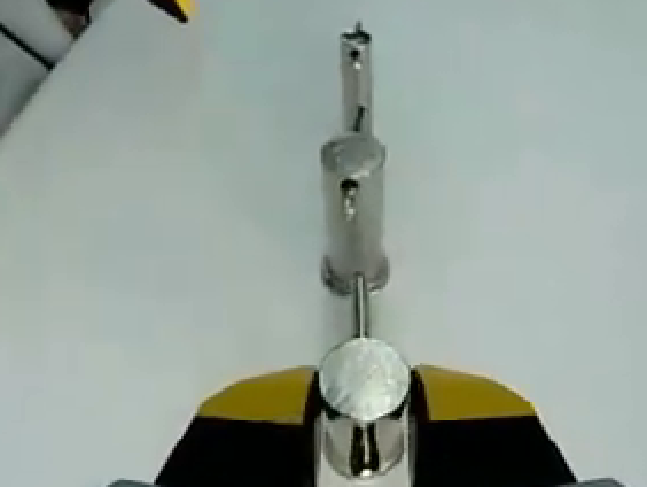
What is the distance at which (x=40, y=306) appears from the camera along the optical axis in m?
0.19

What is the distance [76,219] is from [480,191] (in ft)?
0.65

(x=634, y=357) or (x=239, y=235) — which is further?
(x=239, y=235)

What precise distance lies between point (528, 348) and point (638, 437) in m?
0.06

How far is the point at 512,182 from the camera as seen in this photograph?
0.721 ft

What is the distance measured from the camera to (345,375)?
11.2cm

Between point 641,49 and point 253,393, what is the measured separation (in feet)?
1.20

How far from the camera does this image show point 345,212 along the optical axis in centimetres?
15.6

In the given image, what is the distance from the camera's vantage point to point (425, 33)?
312 mm

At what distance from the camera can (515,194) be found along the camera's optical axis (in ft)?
0.70

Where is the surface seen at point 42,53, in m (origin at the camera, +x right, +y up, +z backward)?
(-0.233, 0.144, -0.328)

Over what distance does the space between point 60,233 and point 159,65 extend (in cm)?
15.1

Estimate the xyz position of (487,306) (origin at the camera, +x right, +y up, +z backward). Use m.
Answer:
(0.063, -0.026, -0.180)

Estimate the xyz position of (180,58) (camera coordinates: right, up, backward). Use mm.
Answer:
(-102, 126, -312)

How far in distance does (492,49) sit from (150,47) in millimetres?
249

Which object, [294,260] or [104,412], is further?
[294,260]

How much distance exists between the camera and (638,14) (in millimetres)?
331

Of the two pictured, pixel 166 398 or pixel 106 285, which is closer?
pixel 166 398

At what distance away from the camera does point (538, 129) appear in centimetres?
24.2

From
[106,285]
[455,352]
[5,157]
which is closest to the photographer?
[455,352]

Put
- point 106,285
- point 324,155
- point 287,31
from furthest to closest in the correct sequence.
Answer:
point 287,31, point 106,285, point 324,155

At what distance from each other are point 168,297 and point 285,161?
0.09 m

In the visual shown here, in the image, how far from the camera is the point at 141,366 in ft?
0.57
